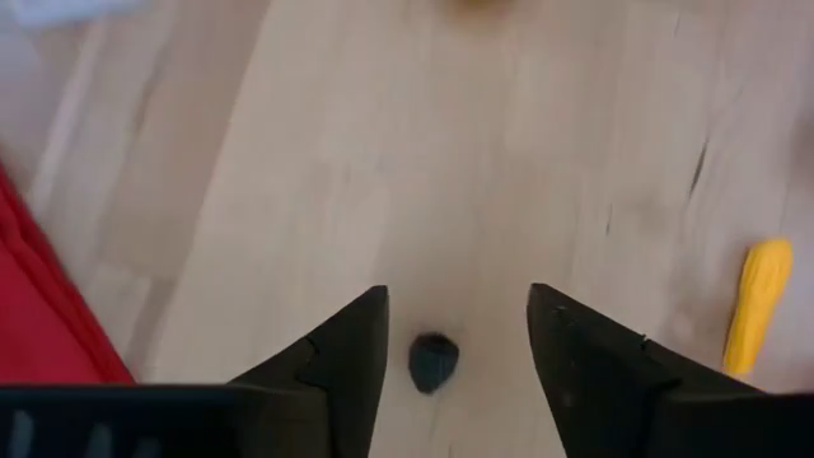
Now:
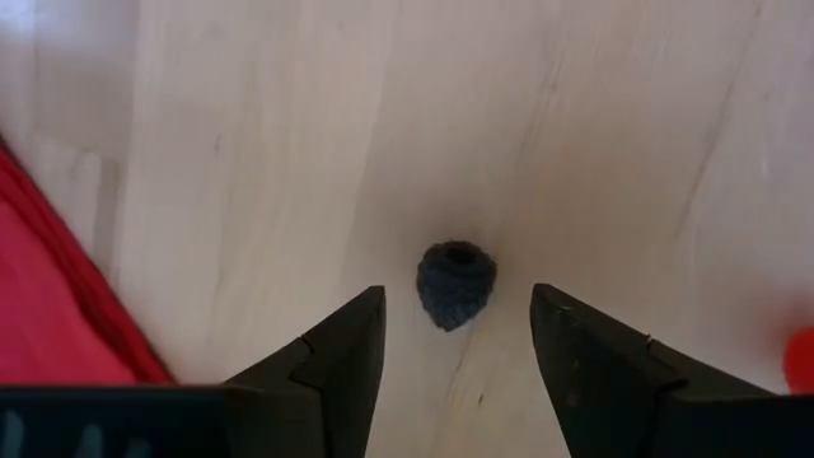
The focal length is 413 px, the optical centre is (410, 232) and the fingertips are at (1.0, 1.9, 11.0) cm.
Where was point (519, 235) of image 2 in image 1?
[472, 330]
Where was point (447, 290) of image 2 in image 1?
[426, 361]
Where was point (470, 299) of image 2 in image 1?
[445, 370]
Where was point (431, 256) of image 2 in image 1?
[419, 342]
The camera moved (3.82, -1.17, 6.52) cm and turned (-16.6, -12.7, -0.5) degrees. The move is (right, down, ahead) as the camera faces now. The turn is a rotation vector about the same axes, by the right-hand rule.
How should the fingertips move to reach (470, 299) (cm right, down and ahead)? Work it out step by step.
Same point in image 1: (445, 370)
Lens distortion: small
Corrected for the turn = (445, 370) rotated by (16.6, 12.7, 0.5) degrees = (536, 249)
Shift in x = 536 - 470 = 66 px
Pixels from centre = 536 - 410 = 126 px
Depth = (focal length * move right - pixels from centre * move ahead) / shift = (413 * 3.82 - 126 * 6.52) / 66 = (1577.66 - 821.52) / 66 = 756.14 / 66 = 11.5 cm
Right of the camera = (x - centre x) * depth / focal length = (470 - 410) * 11.5 / 413 = 1.7 cm
Down from the camera = (y - centre y) * depth / focal length = (299 - 232) * 11.5 / 413 = 1.9 cm
Offset = (right, down, depth) - fingertips = (1.7, 1.9, 11.5) - (1.0, 1.9, 11.0) = (0.7, 0.0, 0.5) cm
Between the fingers? maybe
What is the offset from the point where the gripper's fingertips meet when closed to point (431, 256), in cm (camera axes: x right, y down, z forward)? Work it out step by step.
Same point in image 1: (419, 342)
Lens distortion: small
Corrected for the turn = (419, 342) rotated by (16.6, 12.7, 0.5) degrees = (511, 221)
Shift in x = 511 - 431 = 80 px
Pixels from centre = 511 - 410 = 101 px
Depth = (focal length * move right - pixels from centre * move ahead) / shift = (413 * 3.82 - 101 * 6.52) / 80 = (1577.66 - 658.52) / 80 = 919.14 / 80 = 11.5 cm
Right of the camera = (x - centre x) * depth / focal length = (431 - 410) * 11.5 / 413 = 0.6 cm
Down from the camera = (y - centre y) * depth / focal length = (256 - 232) * 11.5 / 413 = 0.7 cm
Offset = (right, down, depth) - fingertips = (0.6, 0.7, 11.5) - (1.0, 1.9, 11.0) = (-0.4, -1.2, 0.5) cm
Between the fingers? maybe
